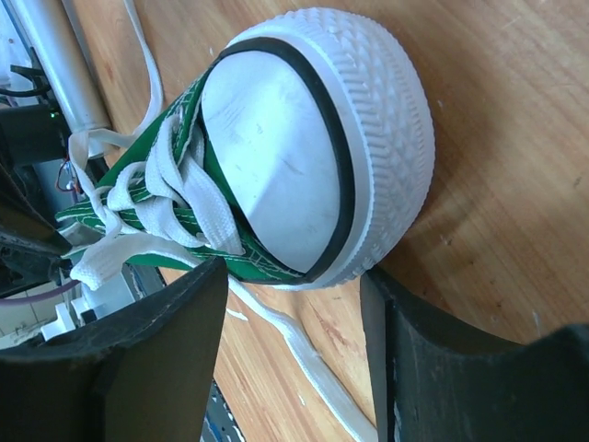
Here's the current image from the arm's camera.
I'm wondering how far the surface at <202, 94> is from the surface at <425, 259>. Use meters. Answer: 0.087 meters
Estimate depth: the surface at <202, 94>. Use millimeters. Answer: Close to 118 millimeters.
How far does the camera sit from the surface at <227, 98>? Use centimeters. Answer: 10.9 centimeters, roughly.
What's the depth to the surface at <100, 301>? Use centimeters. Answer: The depth is 68.4 centimeters.
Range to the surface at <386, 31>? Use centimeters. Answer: About 10.3 centimeters.
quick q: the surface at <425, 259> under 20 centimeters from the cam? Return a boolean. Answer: true
